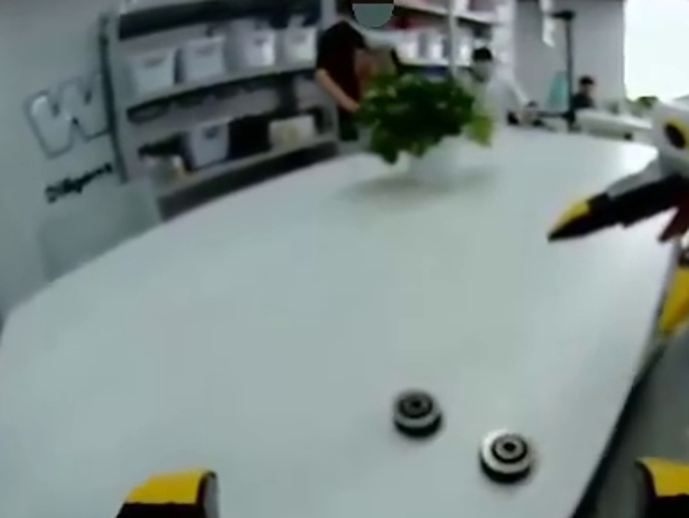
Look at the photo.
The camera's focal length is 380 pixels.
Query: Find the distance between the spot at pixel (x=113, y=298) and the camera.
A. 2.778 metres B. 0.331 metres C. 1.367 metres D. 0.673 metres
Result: D.
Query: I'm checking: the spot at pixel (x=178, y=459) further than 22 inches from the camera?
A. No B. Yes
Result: A.
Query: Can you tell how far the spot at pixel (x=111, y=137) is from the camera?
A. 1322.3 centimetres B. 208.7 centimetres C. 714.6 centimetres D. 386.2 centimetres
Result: B.
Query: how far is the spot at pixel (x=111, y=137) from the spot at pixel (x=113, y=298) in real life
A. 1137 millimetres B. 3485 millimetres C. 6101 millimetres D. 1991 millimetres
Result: D.
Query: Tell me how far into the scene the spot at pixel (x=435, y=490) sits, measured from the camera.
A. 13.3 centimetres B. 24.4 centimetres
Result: B.
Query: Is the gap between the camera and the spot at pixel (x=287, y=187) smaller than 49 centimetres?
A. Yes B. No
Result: B.
